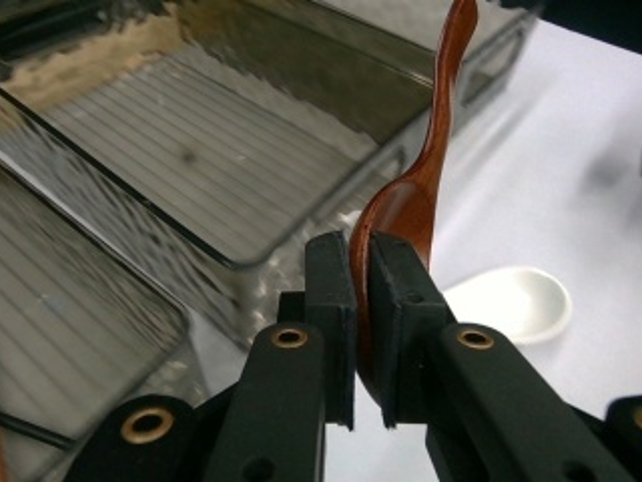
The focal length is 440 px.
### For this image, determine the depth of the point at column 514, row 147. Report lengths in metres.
0.325

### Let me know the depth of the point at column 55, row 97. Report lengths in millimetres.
311

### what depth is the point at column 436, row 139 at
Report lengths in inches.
6.1

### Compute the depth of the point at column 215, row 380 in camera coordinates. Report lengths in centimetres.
20.4

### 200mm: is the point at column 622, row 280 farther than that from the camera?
Yes

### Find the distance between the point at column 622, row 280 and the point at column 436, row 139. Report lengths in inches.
7.3

